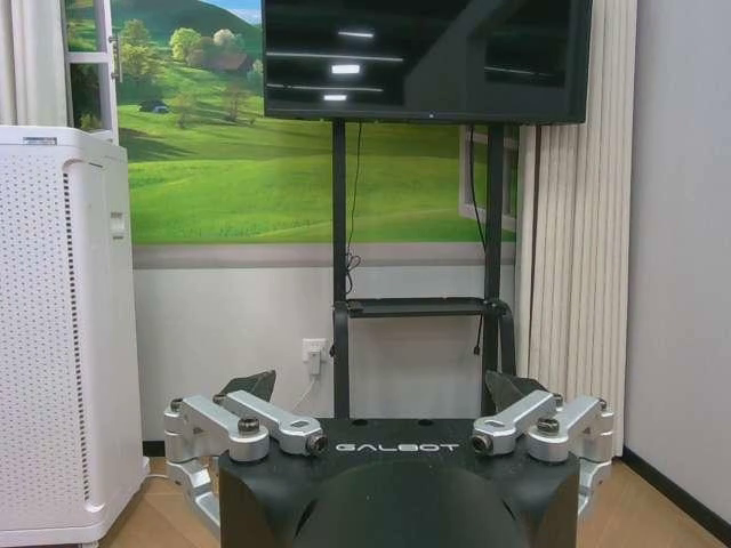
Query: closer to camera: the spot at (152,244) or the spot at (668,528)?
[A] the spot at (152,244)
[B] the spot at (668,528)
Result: [B]
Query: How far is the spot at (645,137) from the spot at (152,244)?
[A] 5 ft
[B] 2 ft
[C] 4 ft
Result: [A]
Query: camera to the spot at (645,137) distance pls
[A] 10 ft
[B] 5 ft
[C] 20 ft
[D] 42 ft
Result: [B]
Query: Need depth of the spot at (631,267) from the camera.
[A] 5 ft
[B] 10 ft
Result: [A]
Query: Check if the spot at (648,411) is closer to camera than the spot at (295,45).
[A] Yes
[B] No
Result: [B]
